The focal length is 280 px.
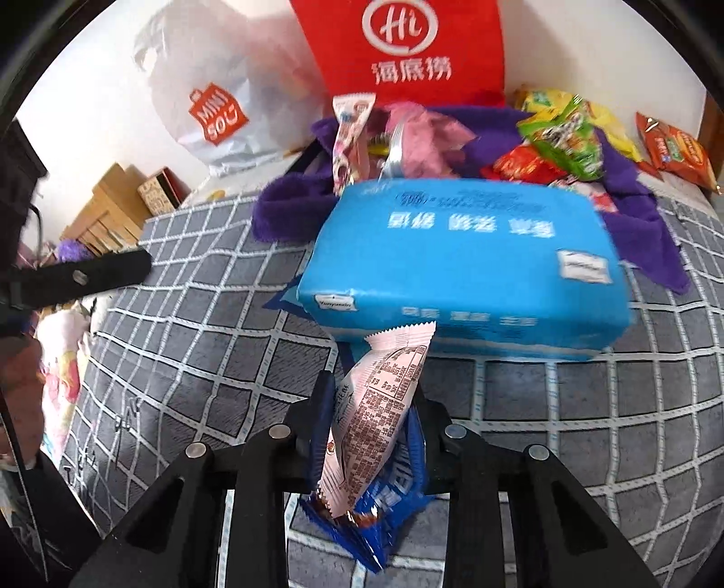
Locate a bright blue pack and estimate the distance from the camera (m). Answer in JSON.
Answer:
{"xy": [461, 266], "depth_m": 0.107}

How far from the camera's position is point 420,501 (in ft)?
0.332

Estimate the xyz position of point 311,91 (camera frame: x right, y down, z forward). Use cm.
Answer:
(-8.0, -30.4, 29.9)

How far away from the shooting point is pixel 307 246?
0.219 m

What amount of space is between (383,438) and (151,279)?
34.8 cm

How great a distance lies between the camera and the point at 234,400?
0.524 feet

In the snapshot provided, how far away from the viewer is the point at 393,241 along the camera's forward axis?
0.121 m

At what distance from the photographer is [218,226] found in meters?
0.277

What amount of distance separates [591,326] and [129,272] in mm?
204

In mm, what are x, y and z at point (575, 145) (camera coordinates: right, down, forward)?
(160, -125, 142)

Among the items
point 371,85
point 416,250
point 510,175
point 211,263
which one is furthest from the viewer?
point 371,85

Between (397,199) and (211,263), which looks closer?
(397,199)

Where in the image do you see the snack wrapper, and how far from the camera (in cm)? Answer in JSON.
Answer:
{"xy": [375, 416], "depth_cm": 8.9}

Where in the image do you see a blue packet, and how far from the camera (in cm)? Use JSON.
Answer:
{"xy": [393, 498], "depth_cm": 10.0}

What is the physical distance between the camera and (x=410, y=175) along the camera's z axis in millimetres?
163

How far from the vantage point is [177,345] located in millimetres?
198

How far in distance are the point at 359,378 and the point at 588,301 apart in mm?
97

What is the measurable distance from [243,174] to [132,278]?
343 millimetres

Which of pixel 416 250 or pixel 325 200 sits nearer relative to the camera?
pixel 416 250

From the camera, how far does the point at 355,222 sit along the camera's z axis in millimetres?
135
